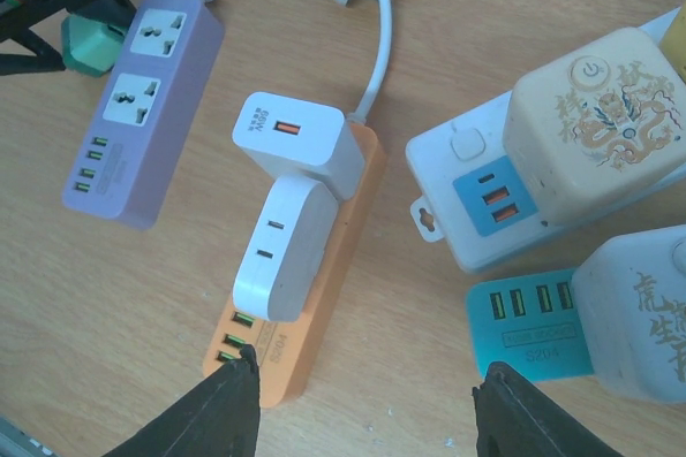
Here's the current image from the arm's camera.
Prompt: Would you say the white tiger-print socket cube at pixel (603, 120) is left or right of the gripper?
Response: right

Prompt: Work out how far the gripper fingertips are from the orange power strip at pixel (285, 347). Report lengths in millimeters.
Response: 145 mm

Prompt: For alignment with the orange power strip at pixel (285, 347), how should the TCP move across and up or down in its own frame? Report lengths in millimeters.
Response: left 43 mm and down 85 mm

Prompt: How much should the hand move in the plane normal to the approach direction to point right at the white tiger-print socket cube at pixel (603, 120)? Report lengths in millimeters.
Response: right 87 mm and up 34 mm

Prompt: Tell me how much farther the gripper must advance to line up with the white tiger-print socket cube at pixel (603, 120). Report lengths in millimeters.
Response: 98 mm

